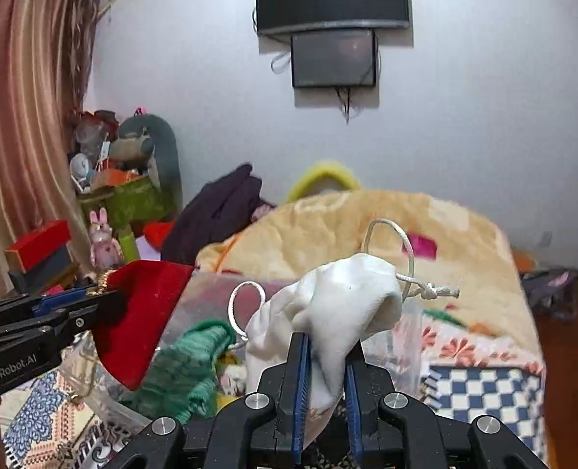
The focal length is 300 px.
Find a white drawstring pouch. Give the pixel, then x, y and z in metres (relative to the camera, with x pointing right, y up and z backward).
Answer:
(335,303), at (0.016, -0.024, -0.104)

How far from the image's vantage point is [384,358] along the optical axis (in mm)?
244

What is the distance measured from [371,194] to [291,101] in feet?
2.92

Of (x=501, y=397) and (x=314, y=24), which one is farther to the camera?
(x=314, y=24)

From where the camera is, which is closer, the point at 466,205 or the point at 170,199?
the point at 466,205

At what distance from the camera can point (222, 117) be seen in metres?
1.57

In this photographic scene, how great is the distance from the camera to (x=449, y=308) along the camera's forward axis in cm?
46.4

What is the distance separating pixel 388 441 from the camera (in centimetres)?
5.7

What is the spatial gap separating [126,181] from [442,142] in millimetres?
1630

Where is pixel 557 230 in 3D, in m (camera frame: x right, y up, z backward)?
(1.512, 0.081, -1.218)

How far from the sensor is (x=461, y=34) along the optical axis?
1.03 metres

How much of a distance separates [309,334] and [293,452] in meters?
0.05

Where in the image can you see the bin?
[403,337]

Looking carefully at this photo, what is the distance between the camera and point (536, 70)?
950mm

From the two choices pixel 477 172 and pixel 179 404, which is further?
pixel 477 172

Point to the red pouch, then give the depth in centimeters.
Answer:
(139, 308), 15.7 centimeters

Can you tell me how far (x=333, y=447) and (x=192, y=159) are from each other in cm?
178.4

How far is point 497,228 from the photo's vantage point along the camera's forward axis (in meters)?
0.68

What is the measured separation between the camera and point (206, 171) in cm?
173.3

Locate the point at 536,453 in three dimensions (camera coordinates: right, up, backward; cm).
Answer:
(18.3, -16.0, -12.2)
